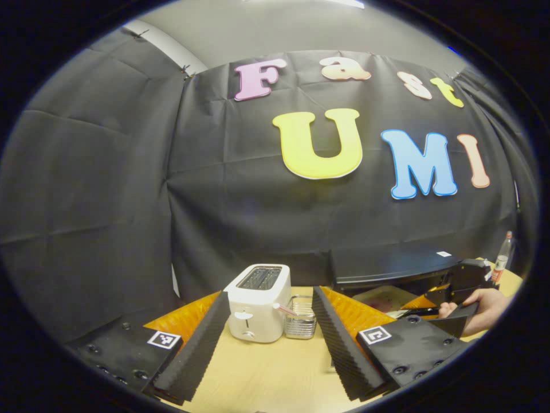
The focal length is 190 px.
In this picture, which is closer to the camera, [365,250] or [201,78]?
[365,250]

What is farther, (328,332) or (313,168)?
(313,168)

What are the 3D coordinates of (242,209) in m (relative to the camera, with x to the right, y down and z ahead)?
(-0.128, 0.014, 0.703)

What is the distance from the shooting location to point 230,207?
2.332ft

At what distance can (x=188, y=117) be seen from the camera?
0.759 meters

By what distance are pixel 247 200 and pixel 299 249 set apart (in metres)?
0.291

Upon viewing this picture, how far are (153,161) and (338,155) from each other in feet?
2.431

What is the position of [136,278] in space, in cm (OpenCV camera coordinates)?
(-48.8, 28.9, 46.2)

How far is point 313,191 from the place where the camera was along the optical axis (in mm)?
646

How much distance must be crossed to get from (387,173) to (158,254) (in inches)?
37.06

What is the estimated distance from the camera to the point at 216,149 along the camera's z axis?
2.364ft

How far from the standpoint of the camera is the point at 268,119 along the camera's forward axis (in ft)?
2.309

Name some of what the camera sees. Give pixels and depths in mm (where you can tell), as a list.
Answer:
- table (264,378)
- toaster (258,301): 329 mm

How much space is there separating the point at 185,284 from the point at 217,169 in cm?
62.2

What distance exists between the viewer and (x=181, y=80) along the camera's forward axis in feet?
2.596

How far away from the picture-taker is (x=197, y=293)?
2.382ft

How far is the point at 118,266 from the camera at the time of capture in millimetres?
411

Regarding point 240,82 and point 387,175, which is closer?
point 387,175
